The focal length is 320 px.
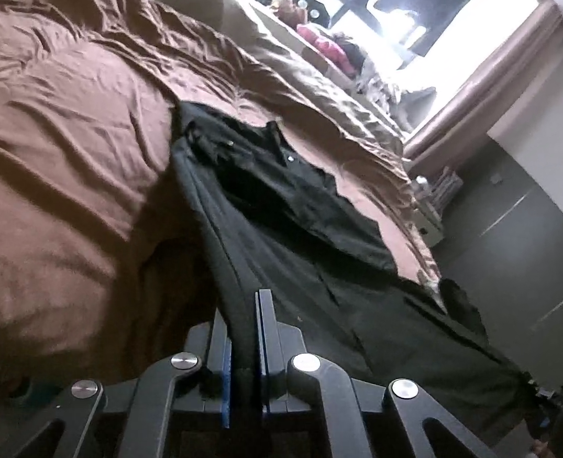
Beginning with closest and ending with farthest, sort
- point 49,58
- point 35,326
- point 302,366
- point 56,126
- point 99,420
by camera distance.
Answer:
point 99,420 → point 302,366 → point 35,326 → point 56,126 → point 49,58

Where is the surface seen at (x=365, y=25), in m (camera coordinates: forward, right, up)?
(2.124, 0.721, 1.581)

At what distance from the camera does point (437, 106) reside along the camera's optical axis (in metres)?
1.97

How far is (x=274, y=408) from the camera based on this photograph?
0.219 feet

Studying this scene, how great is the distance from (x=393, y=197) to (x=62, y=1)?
3.928 feet

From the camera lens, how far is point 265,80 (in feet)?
3.07

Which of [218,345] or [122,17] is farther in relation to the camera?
[122,17]

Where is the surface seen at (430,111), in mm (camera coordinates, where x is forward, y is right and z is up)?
(2052, 1104, 823)

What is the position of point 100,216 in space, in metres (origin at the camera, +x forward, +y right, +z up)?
(0.270, -0.171, 0.011)

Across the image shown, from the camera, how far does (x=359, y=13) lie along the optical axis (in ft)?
6.74

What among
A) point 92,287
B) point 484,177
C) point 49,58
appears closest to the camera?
point 92,287

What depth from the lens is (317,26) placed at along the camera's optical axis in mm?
1810

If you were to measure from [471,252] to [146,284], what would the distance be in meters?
2.01

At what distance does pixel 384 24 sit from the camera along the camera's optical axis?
209.5 cm

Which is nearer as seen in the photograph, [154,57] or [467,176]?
[154,57]

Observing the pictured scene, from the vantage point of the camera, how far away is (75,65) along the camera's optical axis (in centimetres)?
40.7

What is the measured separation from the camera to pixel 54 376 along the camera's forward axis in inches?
6.89

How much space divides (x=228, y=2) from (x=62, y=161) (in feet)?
3.43

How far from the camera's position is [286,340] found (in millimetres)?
93

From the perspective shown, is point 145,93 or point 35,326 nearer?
point 35,326

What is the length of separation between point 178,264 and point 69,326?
13.1 cm

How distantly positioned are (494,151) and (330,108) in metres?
1.50

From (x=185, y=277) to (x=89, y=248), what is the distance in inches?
3.80
